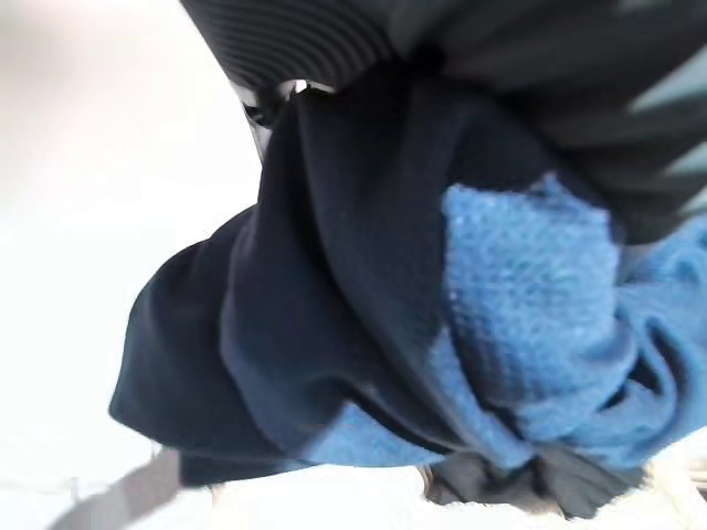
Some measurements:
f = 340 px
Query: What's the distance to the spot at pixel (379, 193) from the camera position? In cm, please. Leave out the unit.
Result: 6.0
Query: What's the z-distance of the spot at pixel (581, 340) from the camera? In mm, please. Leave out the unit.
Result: 63
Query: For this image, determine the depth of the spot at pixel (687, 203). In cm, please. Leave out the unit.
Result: 5.9
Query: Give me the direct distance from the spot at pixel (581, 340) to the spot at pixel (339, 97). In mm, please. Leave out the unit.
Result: 64
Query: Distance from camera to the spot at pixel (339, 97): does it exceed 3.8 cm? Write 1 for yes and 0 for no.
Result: 1
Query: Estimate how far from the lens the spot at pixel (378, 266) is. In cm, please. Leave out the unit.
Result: 6.1
